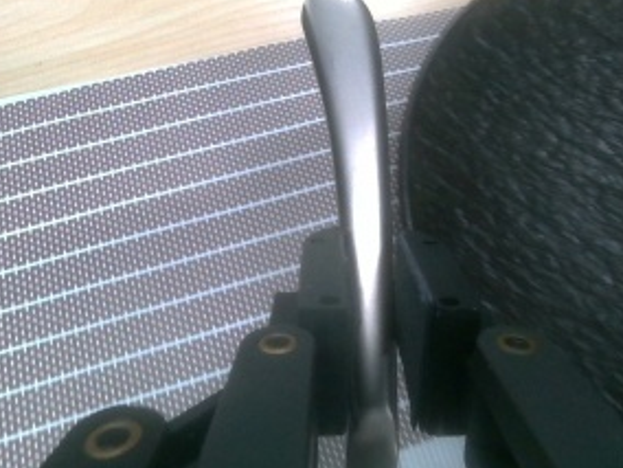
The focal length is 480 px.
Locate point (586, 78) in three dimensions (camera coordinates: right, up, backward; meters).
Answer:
(0.100, 0.057, -0.170)

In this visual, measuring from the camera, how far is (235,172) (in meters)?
0.169

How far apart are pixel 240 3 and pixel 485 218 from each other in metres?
0.154

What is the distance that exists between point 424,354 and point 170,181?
120mm

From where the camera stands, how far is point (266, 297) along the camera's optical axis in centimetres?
15.4

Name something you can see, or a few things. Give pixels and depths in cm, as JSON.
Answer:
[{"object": "metal utensil handle", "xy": [349, 141], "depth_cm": 9.8}]

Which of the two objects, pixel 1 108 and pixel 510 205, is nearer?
pixel 510 205

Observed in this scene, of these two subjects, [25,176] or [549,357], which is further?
[25,176]

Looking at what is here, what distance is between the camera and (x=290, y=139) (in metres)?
0.174

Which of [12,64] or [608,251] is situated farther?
[12,64]

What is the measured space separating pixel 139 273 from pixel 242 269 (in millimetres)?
33

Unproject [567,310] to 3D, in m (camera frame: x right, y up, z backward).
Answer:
(0.077, -0.023, -0.141)

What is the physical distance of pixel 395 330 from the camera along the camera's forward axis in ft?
0.306

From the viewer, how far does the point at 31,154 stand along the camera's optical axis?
0.170m

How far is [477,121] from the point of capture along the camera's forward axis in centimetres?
15.9

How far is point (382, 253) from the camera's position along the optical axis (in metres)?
0.096

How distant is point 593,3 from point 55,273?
21.4 centimetres

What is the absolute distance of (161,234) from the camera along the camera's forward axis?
0.161 m
